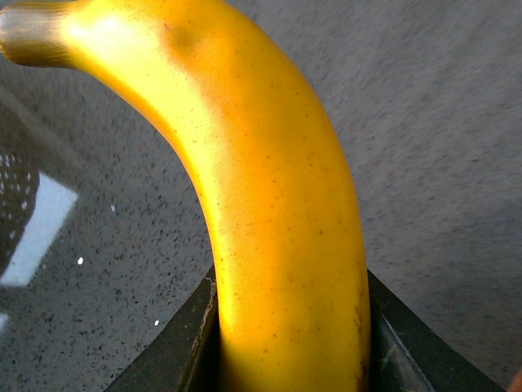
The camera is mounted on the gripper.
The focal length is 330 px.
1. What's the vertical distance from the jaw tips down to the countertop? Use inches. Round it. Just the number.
4
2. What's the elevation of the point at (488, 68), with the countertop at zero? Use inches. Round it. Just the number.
0
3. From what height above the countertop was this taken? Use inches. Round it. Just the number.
8
